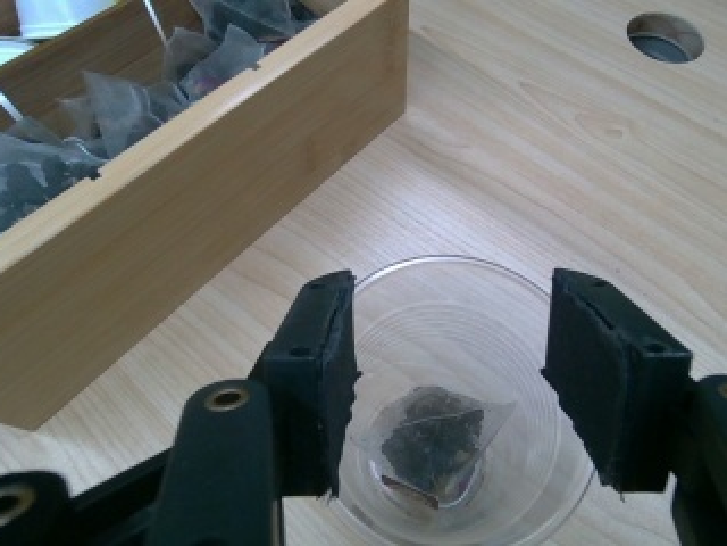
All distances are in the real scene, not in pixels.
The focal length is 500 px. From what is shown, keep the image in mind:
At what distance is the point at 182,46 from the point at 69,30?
1.72 inches

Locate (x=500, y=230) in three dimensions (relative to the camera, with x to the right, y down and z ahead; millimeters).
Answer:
(68, -21, 239)

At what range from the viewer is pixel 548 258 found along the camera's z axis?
23.1cm

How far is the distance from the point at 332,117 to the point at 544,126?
0.12 metres

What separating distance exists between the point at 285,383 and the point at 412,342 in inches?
5.40

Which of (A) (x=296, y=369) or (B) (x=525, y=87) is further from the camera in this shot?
(B) (x=525, y=87)

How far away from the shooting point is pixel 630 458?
7.0 cm

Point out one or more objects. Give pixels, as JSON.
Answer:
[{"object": "tea bag", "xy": [430, 440]}, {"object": "clear cup", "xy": [464, 399]}]

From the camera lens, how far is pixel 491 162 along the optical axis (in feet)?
0.85

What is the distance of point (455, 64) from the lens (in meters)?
0.29

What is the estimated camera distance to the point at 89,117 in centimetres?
21.4

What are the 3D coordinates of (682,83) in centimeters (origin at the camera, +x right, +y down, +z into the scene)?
(19.4, -11.6, 28.2)

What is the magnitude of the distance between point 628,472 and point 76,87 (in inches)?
9.40

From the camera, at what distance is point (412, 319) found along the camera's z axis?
0.682 feet

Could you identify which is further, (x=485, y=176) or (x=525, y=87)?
(x=525, y=87)

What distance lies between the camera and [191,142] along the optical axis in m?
0.18

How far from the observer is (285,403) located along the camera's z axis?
0.07 m

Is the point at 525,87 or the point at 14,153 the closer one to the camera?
the point at 14,153
